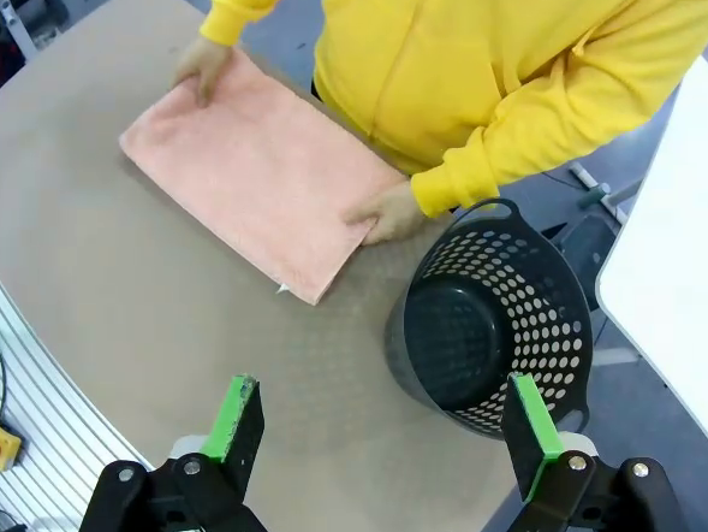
The 3D distance between pixel (491, 82) and pixel (504, 250) comes to 217 mm.
Measured from the camera, pixel (435, 171) is 551 mm away.
Seen from the camera, pixel (301, 300) lies at a depth of 624 mm.
The estimated distance from pixel (189, 176) to pixel (301, 300) is 252 mm.
Pixel (174, 37) is at a depth of 704 mm.
